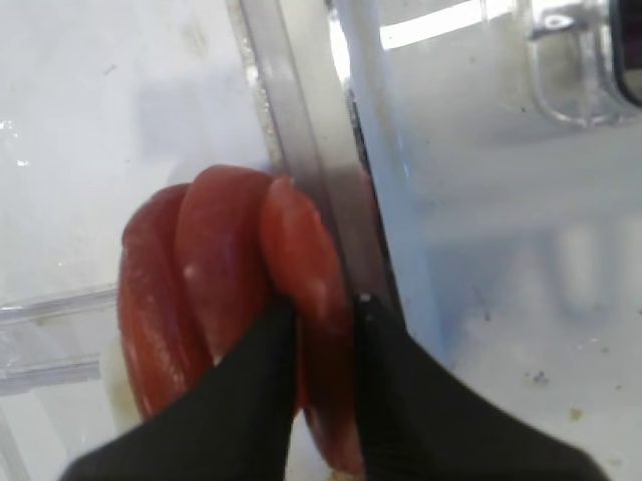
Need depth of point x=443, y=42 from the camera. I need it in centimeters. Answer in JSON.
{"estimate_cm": 14.5}
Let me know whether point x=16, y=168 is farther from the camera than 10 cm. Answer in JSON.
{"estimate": true}
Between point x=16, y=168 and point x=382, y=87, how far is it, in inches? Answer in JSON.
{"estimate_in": 5.6}
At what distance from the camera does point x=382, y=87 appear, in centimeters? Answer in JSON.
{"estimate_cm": 15.1}
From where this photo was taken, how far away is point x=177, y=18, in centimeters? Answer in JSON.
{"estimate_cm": 16.2}
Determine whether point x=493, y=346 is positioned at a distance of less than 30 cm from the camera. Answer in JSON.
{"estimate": true}
